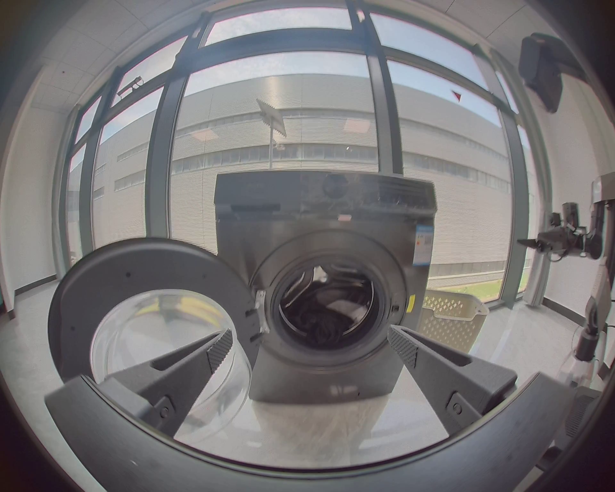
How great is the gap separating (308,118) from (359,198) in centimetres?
85.4

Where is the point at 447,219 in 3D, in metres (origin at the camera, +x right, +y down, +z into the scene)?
(0.967, -0.177, 0.927)

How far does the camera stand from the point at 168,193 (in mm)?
957

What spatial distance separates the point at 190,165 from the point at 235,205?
964 mm

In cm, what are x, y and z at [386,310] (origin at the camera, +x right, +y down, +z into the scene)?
(23.4, 19.2, 44.6)

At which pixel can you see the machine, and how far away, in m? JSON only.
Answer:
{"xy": [321, 212], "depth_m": 0.386}

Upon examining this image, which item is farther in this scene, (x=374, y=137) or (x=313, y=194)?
(x=374, y=137)

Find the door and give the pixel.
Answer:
(128, 276)

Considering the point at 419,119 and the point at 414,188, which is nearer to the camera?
the point at 414,188

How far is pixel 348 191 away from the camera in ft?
1.243

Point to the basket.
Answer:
[451,314]

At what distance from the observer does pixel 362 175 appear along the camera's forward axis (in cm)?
38.2

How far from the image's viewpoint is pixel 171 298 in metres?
0.223

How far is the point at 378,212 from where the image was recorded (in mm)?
388

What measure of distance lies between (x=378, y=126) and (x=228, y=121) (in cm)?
97.5

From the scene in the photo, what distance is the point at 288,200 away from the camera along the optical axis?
376 mm

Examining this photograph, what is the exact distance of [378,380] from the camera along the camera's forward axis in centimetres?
49.0

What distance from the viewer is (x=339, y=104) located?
865mm

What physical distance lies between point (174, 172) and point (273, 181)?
1.109 metres

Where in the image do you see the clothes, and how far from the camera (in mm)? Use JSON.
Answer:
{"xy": [321, 317], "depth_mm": 529}

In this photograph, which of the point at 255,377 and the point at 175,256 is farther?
the point at 255,377
